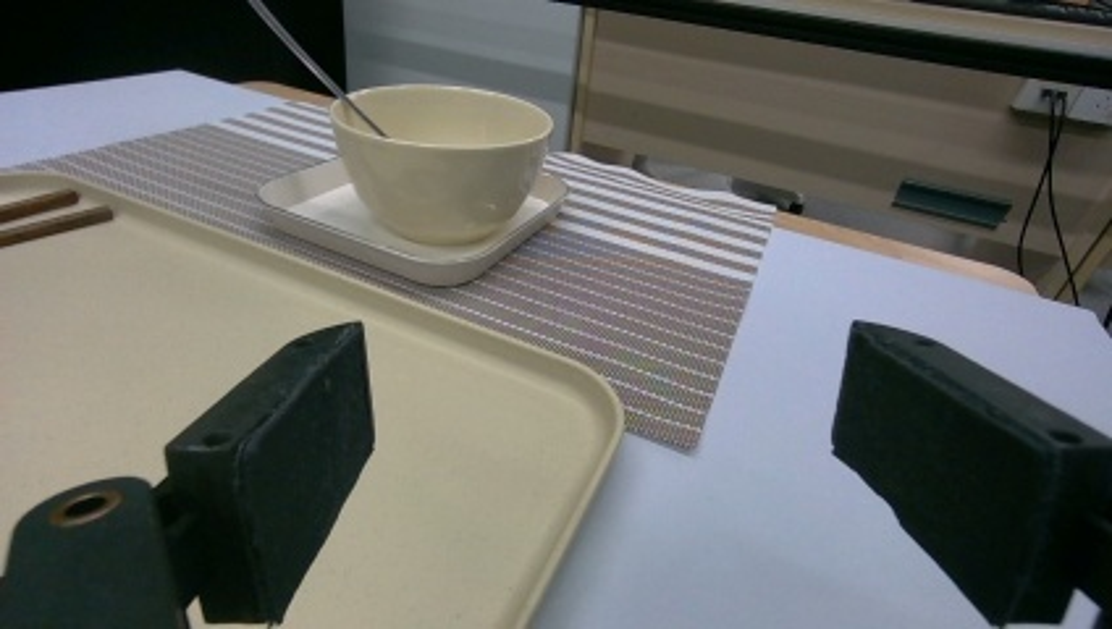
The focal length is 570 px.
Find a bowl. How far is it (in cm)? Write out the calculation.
Pixel: (441, 176)
Edge pixels: (344, 163), (541, 163)
Span in pixels = 541 - 344 = 197 px
Actual span: about 10.1 cm
Depth = focal length * actual span / span in pixels = 570 * 10.1 / 197 = 29.2 cm
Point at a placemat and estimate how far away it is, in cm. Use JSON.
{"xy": [620, 292], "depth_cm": 30.6}
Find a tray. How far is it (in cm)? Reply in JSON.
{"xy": [153, 305], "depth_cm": 25.0}
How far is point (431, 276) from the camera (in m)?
0.28
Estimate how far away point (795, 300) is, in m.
0.32
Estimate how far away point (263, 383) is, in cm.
7.3
